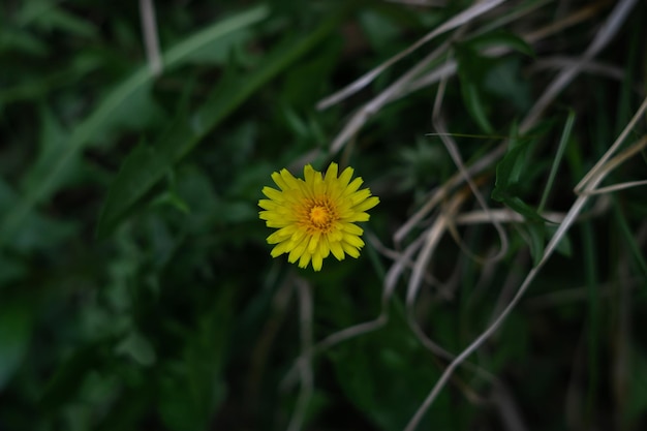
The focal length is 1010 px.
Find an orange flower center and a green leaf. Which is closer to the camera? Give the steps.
Orange flower center: pixel (318, 215), depth ≈ 24.1 cm
Green leaf: pixel (198, 127), depth ≈ 31.7 cm
Comparison: 24.1 < 31.7
Closer to the camera: orange flower center
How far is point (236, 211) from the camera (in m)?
0.315
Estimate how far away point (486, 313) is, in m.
0.350
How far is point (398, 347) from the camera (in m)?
0.319
